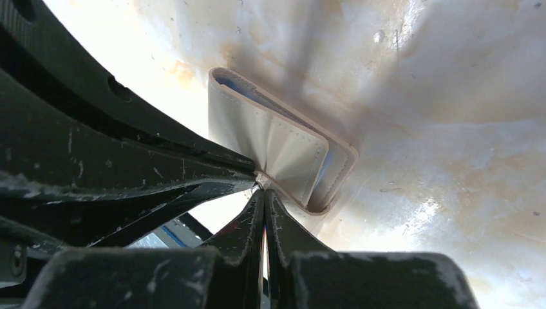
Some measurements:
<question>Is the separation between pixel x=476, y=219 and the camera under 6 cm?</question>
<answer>nope</answer>
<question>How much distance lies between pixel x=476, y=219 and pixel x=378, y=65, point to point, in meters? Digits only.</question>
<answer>0.070</answer>
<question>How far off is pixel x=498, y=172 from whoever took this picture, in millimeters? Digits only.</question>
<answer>92</answer>
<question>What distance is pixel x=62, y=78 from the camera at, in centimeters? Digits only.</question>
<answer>6.5</answer>
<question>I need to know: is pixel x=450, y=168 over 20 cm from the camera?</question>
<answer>nope</answer>
